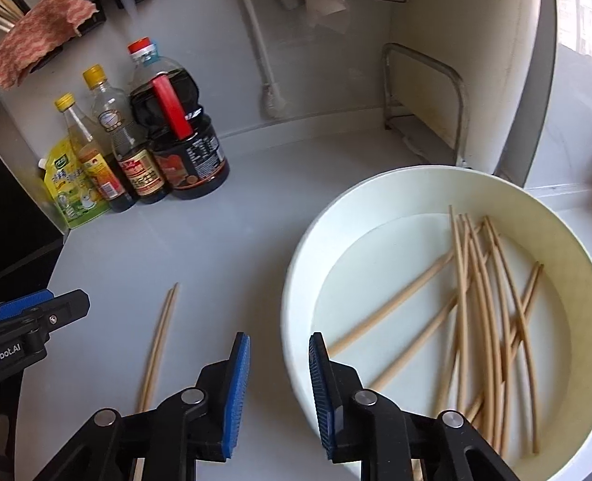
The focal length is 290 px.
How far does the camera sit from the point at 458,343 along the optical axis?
7.61 inches

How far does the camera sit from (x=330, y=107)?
0.453m

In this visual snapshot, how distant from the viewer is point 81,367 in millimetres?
259

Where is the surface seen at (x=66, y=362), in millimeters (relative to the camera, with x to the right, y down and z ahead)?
(-308, 153, 266)

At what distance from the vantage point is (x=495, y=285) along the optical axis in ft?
0.716

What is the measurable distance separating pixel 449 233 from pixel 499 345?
127 mm

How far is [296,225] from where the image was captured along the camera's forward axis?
34.9 cm

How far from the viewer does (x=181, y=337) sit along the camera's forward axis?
271 mm

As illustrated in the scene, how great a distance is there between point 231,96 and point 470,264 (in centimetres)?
41.5

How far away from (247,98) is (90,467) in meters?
0.485

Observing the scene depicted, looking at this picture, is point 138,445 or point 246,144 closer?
point 138,445

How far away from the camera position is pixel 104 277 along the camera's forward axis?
13.98 inches

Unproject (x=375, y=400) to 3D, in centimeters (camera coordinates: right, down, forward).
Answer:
(2.3, 4.4, 7.0)

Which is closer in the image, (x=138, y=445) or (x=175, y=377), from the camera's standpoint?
(x=138, y=445)

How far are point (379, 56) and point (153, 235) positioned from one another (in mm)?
456

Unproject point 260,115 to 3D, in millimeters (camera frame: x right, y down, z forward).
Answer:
(-57, -213, 455)

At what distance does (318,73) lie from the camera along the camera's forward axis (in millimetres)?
407

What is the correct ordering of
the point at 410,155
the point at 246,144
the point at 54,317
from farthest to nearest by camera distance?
the point at 246,144 > the point at 410,155 > the point at 54,317

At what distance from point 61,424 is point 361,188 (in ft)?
1.441

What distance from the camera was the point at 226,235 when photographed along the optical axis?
36.0cm

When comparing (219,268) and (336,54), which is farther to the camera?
(336,54)

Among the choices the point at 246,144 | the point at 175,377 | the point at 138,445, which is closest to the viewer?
the point at 138,445

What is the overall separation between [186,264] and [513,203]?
1.260 feet
